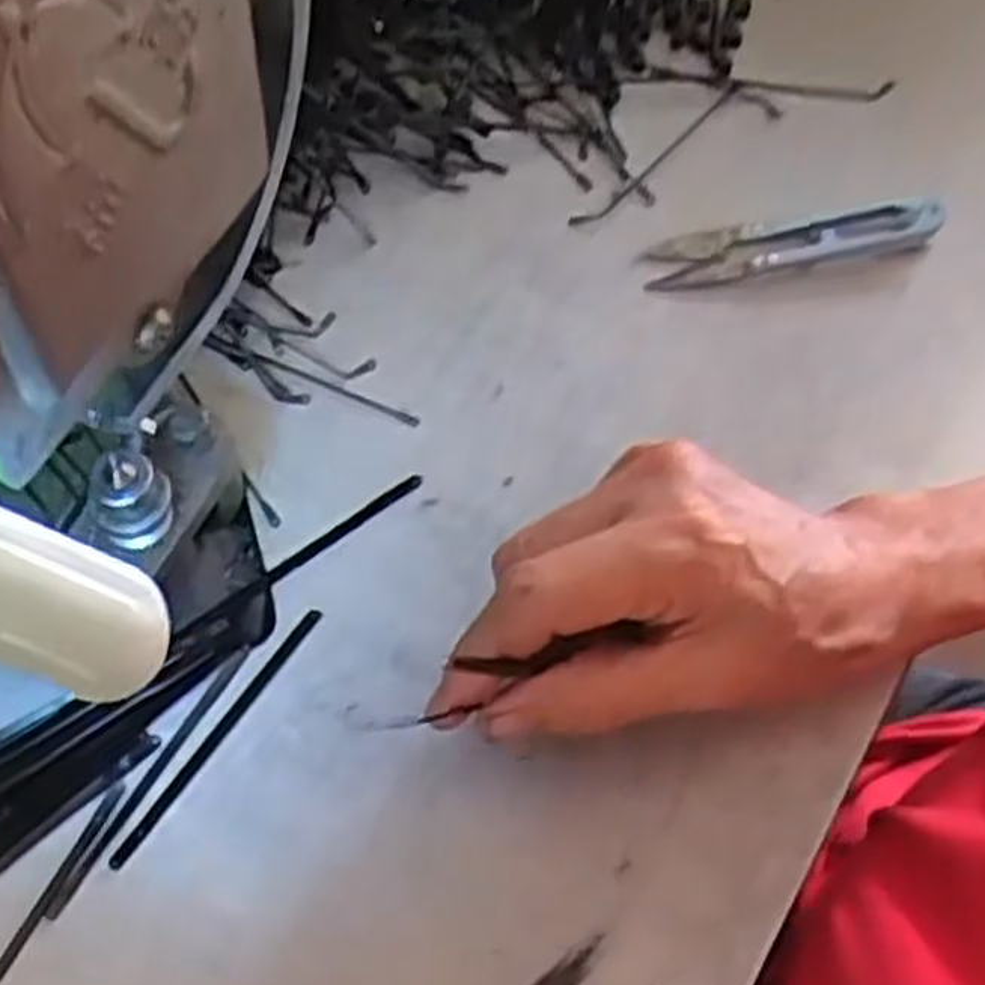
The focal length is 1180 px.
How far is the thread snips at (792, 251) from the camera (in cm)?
40.4
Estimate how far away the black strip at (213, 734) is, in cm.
35.8
